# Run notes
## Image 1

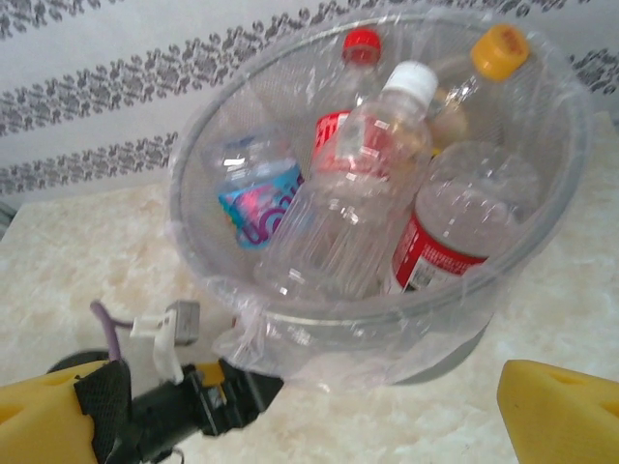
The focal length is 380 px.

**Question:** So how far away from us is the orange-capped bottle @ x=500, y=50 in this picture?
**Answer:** 23.0 centimetres

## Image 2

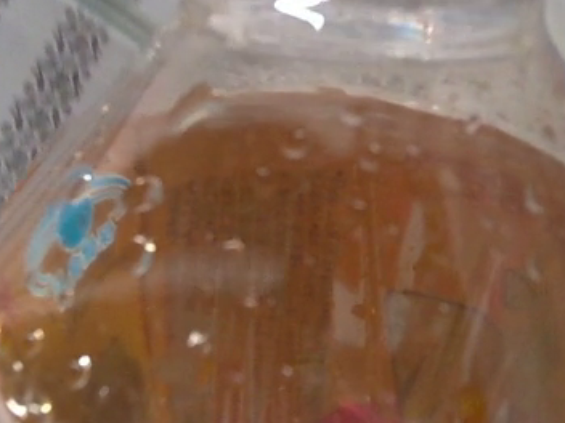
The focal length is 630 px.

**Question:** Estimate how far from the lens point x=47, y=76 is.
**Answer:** 82.4 centimetres

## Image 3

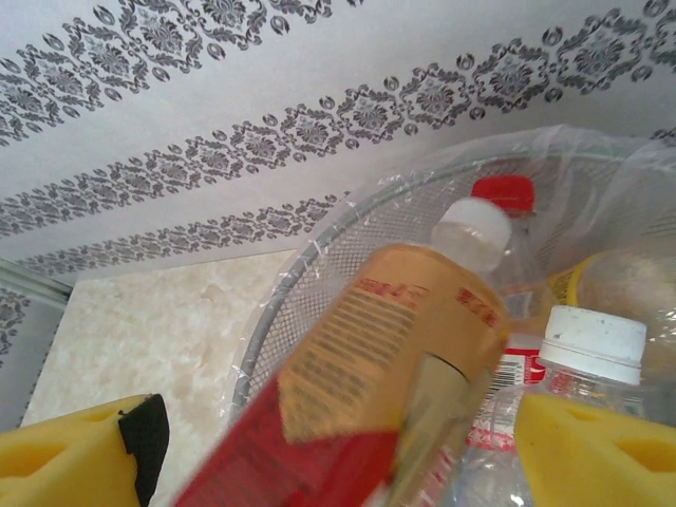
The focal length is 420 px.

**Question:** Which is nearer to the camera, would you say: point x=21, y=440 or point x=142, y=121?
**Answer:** Point x=21, y=440

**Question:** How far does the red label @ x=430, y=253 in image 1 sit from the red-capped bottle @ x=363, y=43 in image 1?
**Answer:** 18.5 centimetres

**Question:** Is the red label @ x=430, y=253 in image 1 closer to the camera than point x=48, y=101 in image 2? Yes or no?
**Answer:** Yes

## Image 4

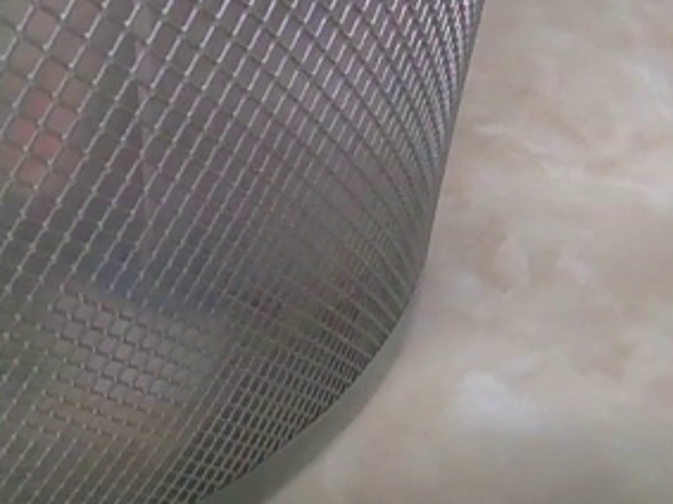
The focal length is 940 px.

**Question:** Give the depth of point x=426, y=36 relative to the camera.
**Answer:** 13.2 centimetres

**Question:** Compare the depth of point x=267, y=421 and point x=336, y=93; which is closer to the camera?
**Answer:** Point x=336, y=93

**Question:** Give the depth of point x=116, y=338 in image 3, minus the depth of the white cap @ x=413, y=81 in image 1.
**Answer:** 46.5 centimetres

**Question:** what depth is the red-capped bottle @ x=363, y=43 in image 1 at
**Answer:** 30.1 centimetres

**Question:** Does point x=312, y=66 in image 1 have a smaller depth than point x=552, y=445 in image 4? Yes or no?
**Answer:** No

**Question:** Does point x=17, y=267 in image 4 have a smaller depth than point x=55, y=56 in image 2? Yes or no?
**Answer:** Yes

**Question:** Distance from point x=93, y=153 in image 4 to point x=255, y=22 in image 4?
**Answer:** 2.3 centimetres

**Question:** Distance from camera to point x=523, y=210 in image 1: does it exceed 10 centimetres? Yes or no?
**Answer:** Yes

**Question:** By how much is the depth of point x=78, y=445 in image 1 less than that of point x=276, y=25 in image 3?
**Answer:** 22.7 centimetres

